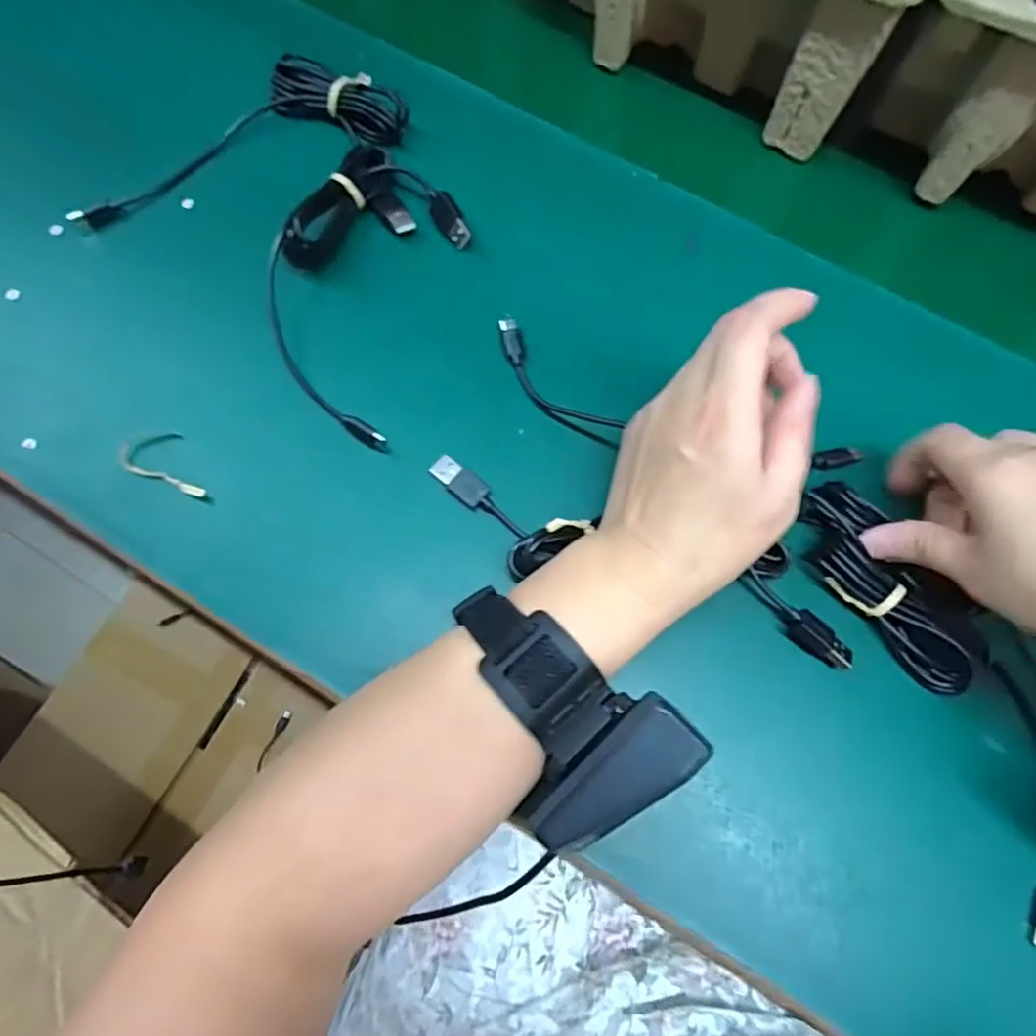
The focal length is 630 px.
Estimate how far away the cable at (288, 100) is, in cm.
37.1
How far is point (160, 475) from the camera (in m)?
0.308
